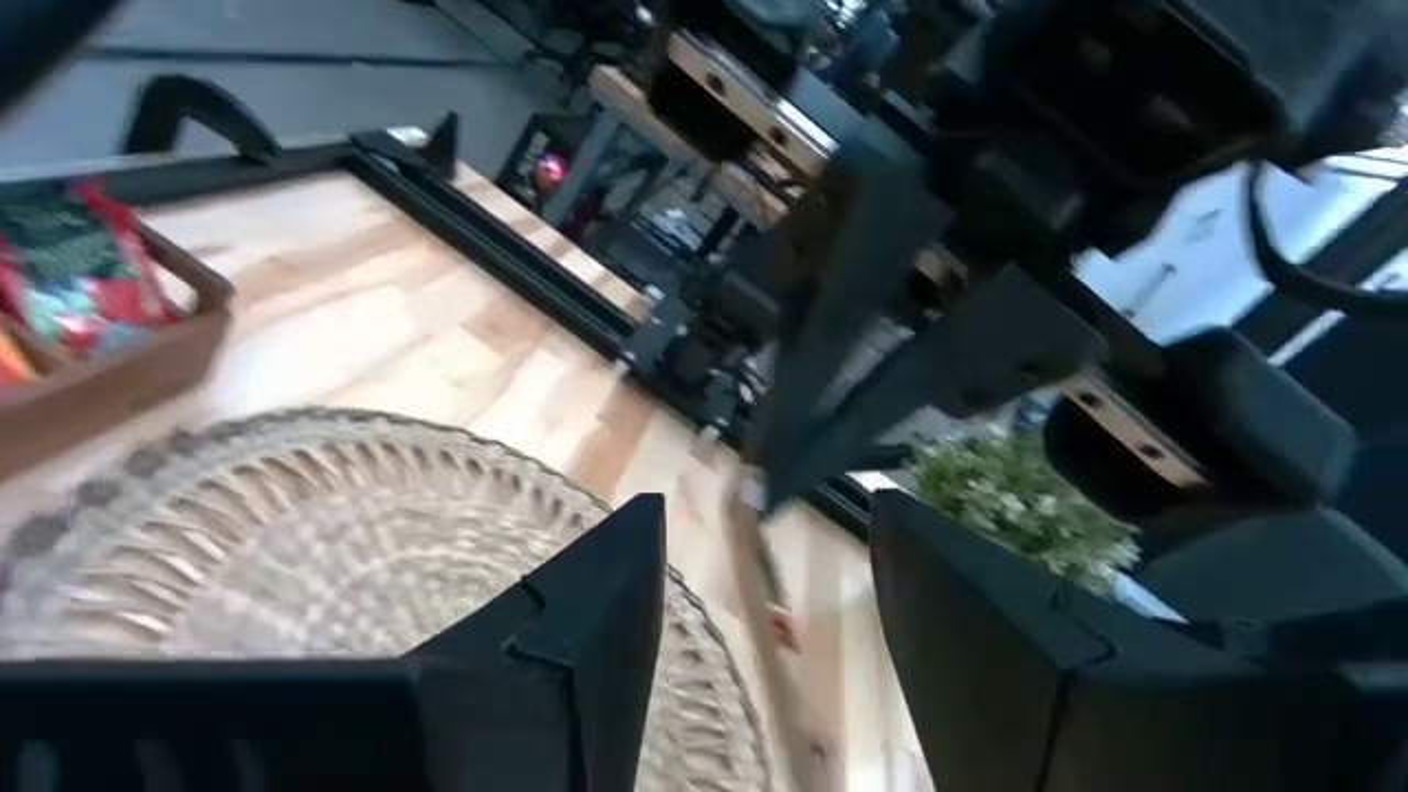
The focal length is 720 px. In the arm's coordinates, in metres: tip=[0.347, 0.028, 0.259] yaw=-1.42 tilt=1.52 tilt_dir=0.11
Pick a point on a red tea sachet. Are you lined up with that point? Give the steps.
Red tea sachet: pixel (80, 289)
Spot straight below the gripper: below the picture
Gap right in the picture ≈ -0.224 m
Gap up in the picture ≈ 0.215 m
Picture right, in the arm's axes = (cos(yaw), sin(yaw)) = (cos(-1.42), sin(-1.42)) = (0.150, -0.989)
Picture up, in the arm's axes = (-sin(yaw), cos(yaw)) = (0.989, 0.150)
Move = gap right × picture right + gap up × picture up = -0.224 × (0.150, -0.989) + 0.215 × (0.989, 0.150) = (0.179, 0.254) m
Target = tip + move = (0.347, 0.028) + (0.179, 0.254) = (0.526, 0.282) m
Distance to move = √(0.179² + 0.254²) = 0.311 m
Lined up (within 0.02 m)? 0.311 ≥ 0.02, so no
